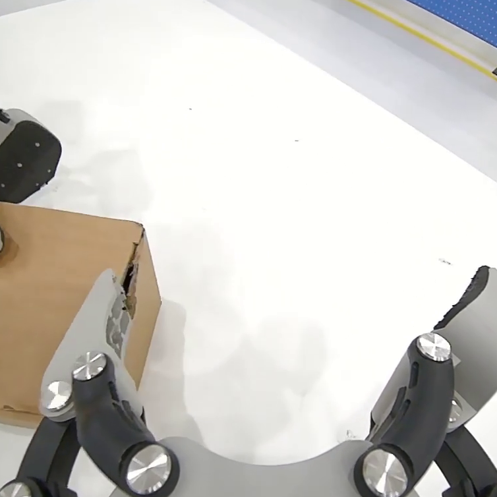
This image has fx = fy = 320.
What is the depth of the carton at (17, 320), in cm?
12.5
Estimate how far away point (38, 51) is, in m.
0.332
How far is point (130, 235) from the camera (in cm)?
13.9
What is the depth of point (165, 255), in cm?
22.6
